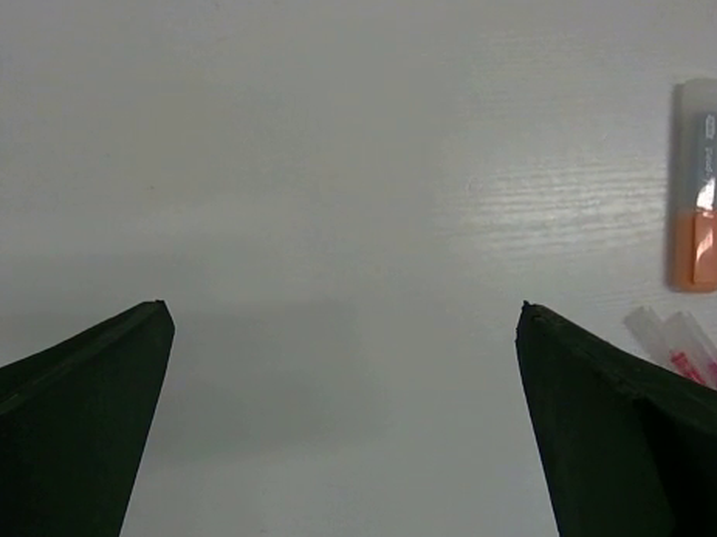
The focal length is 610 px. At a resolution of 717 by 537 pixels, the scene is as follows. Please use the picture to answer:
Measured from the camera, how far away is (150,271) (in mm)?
348

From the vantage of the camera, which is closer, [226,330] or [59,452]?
[59,452]

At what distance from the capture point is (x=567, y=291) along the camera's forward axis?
0.339 m

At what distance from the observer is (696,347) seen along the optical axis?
337mm

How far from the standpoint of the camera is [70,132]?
0.347 meters

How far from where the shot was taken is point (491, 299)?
341 millimetres

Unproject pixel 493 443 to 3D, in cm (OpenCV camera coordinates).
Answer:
(7.6, 9.8, 34.3)

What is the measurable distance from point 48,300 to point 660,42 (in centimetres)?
37.9

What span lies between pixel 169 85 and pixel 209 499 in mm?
237

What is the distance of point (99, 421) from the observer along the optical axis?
0.115 meters

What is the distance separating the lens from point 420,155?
340 millimetres

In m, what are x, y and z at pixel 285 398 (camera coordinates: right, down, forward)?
(-0.041, 0.073, 0.347)

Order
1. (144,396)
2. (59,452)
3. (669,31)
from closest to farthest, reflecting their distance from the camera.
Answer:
(59,452), (144,396), (669,31)

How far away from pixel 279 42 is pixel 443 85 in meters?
0.097

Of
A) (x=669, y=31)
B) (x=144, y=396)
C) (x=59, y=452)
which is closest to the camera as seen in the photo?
(x=59, y=452)

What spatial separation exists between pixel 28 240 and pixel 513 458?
0.304 m

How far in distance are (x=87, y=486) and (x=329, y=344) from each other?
9.34 inches

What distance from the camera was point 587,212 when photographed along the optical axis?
0.338 m

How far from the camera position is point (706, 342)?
0.337m

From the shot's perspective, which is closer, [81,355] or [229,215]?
[81,355]

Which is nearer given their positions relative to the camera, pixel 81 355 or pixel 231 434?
pixel 81 355

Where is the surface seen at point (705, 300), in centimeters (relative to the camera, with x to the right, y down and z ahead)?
(19.4, 1.8, 33.7)

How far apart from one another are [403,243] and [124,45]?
19.7 centimetres
